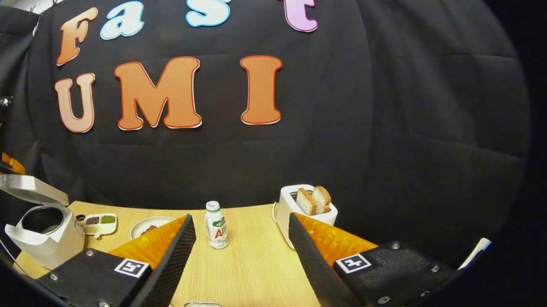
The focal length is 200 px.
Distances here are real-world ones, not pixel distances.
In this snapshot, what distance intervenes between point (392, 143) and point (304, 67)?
553 millimetres

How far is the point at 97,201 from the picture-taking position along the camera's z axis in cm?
70.4

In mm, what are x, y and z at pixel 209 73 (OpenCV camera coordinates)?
(-236, -344, 647)

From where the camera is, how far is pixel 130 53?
52.1cm

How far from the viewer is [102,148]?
2.033 feet

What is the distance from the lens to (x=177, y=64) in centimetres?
59.7

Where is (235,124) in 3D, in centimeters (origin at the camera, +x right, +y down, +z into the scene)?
(-14.7, -13.1, 74.5)

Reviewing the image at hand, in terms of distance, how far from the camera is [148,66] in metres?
0.566

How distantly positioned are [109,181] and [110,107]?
0.410 m

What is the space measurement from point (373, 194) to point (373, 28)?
932mm

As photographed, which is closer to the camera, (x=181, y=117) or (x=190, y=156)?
(x=181, y=117)

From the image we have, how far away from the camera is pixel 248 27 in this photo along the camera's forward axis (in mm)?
619

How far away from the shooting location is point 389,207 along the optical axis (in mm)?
792

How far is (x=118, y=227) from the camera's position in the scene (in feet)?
1.699

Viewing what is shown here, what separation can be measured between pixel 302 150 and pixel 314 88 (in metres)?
0.310

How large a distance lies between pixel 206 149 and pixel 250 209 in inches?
12.92

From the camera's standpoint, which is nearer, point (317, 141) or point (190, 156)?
point (190, 156)

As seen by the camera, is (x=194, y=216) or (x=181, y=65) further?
(x=194, y=216)

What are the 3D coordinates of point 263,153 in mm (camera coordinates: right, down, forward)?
(-40, 0, 820)

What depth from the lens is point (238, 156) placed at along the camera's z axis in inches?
31.30

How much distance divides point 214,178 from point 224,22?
74.2 centimetres
